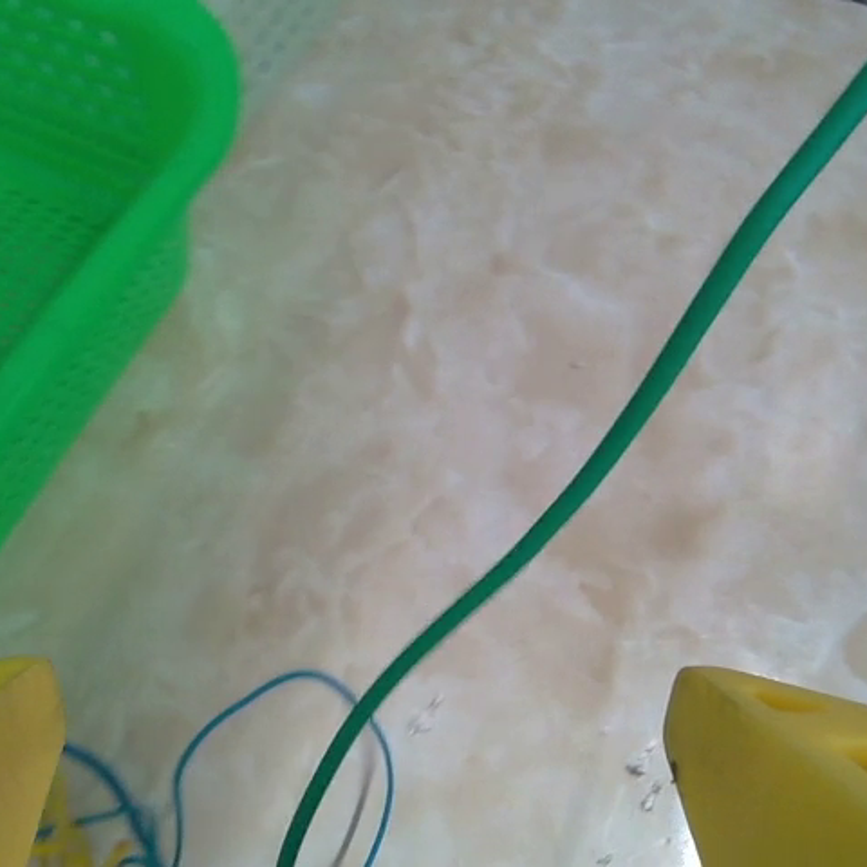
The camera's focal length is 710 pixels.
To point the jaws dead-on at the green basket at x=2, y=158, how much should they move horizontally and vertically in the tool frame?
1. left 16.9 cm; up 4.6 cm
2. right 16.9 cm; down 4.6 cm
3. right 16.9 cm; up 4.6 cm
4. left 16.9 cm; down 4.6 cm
1. left 16.9 cm; up 4.6 cm
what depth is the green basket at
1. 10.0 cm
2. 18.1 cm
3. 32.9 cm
3. 32.9 cm
